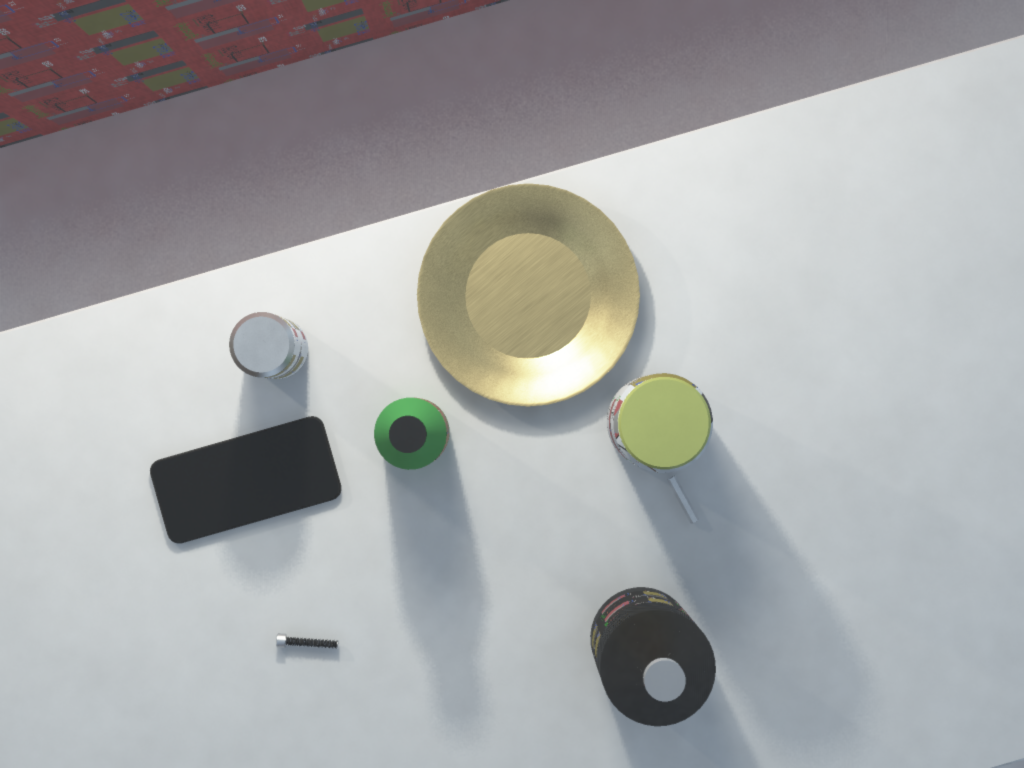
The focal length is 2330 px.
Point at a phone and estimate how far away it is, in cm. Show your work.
Position in the image: (245, 479)
Edge pixels: (159, 504), (332, 454)
Size in the image = sqrt((332 - 159)**2 + (504 - 454)**2) = 180 px
Real size ~ 15.4 cm
Distance = focal length * real size / size in the image = 2330 * 15.4 / 180 = 199.3 cm
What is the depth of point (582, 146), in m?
2.82
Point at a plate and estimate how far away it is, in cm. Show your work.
Position in the image: (528, 294)
Edge pixels: (449, 216), (606, 373)
Size in the image = sqrt((606 - 449)**2 + (373 - 216)**2) = 222 px
Real size ~ 18.9 cm
Distance = focal length * real size / size in the image = 2330 * 18.9 / 222 = 198.4 cm
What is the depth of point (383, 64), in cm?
282.5
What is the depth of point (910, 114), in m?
2.01
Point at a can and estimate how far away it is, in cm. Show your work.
Position in the image: (268, 346)
Edge pixels: (268, 312), (268, 377)
Size in the image = 377 - 312 = 65 px
Real size ~ 5.2 cm
Distance = focal length * real size / size in the image = 2330 * 5.2 / 65 = 186.4 cm
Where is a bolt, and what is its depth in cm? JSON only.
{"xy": [304, 642], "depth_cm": 199.8}
